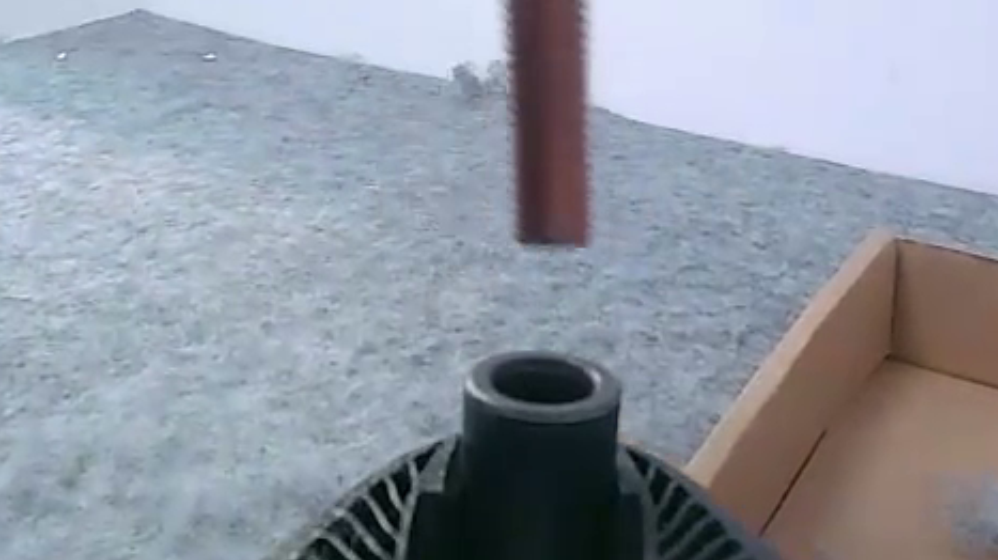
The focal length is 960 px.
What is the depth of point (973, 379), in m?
0.27
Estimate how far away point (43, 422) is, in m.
0.26
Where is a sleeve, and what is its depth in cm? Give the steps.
Location: (533, 514)
Edges: (458, 513), (618, 516)
Size in the image = sqrt((618 - 458)**2 + (516 - 513)**2) = 160 px
Real size ~ 1.9 cm
Depth = focal length * real size / size in the image = 960 * 1.9 / 160 = 11.4 cm
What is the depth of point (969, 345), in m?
0.27
